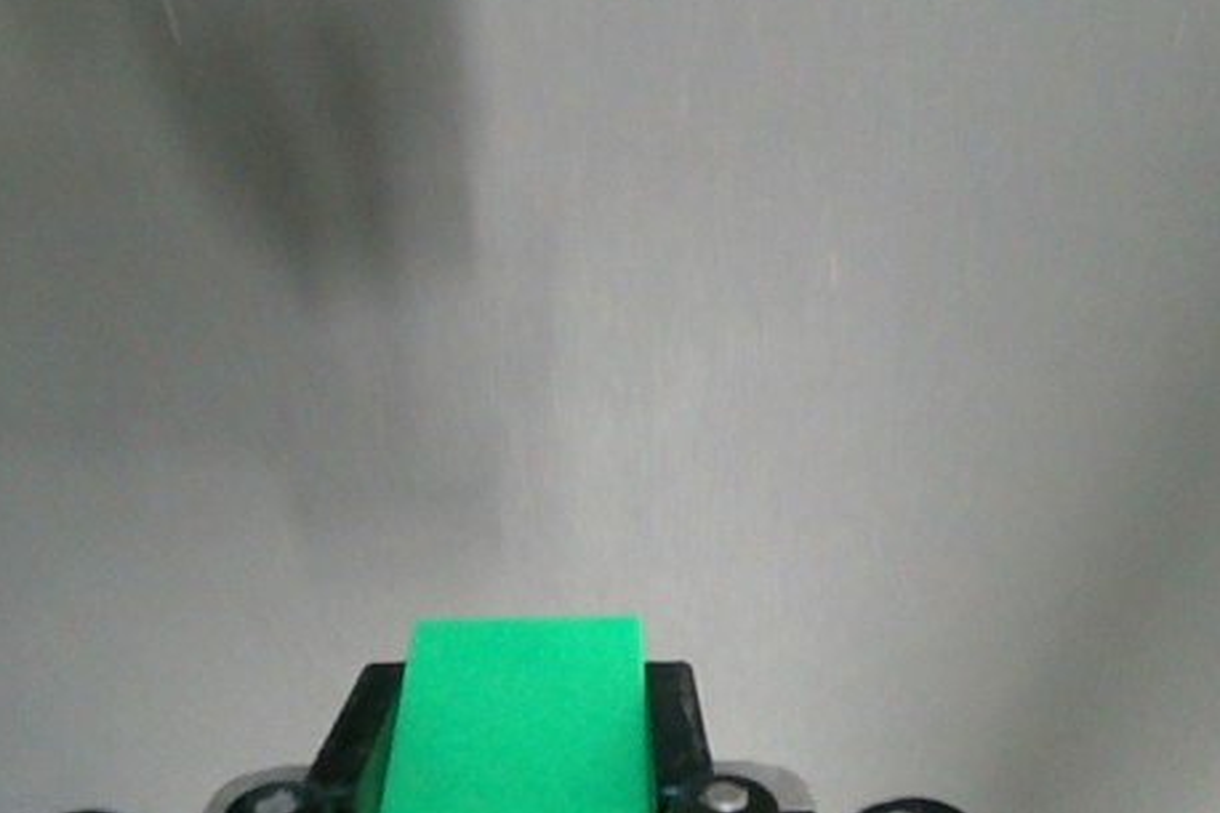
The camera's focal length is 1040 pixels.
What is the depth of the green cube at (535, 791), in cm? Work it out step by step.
Physical size ≈ 3.4 cm
Edges: (383, 795), (652, 789)
Size in the image = sqrt((652 - 383)^2 + (795 - 789)^2) = 269 px
Depth = focal length * physical size / size in the image = 1040 * 3.4 / 269 = 13.1 cm
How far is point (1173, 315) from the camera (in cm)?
24.2
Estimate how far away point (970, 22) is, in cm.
19.0
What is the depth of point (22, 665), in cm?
24.8
